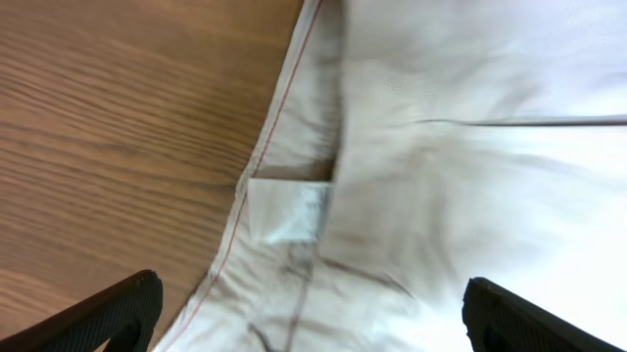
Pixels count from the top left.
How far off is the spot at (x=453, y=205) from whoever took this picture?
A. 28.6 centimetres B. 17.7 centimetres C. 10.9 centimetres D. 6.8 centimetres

B

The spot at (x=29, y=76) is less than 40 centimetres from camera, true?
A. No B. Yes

B

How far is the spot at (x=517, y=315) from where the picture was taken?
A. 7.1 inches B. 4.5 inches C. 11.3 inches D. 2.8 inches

D

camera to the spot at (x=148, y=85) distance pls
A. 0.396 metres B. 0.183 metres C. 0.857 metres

B

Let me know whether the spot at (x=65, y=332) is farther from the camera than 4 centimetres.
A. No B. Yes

B

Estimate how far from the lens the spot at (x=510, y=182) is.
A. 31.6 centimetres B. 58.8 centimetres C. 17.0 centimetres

C

